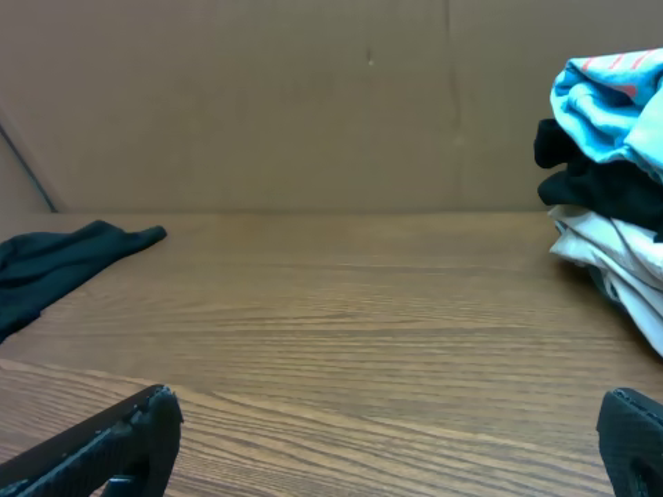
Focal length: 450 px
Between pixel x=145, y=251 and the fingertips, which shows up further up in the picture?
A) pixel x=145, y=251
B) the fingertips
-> A) pixel x=145, y=251
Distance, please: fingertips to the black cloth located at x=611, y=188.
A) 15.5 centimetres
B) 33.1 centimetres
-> B) 33.1 centimetres
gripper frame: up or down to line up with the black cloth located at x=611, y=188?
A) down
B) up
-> A) down
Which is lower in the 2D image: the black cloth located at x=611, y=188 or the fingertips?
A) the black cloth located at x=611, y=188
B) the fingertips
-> B) the fingertips
